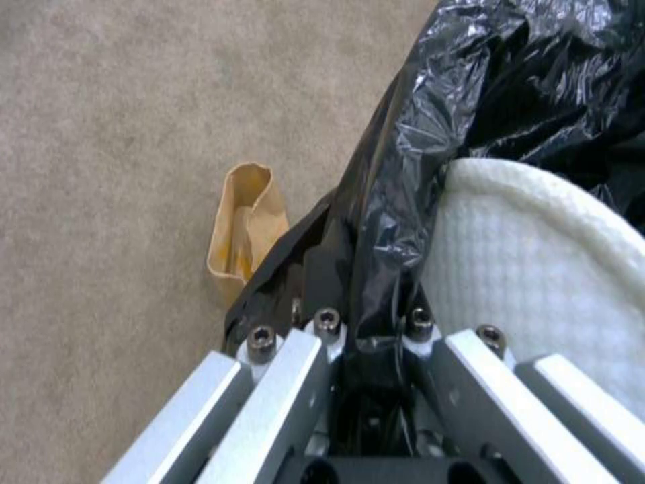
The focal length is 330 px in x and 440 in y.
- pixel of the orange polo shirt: not in this picture
- the point at (130, 276) camera depth: 0.464 metres
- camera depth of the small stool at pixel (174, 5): small stool not found
- brown paper bag position in the image: (245, 225)
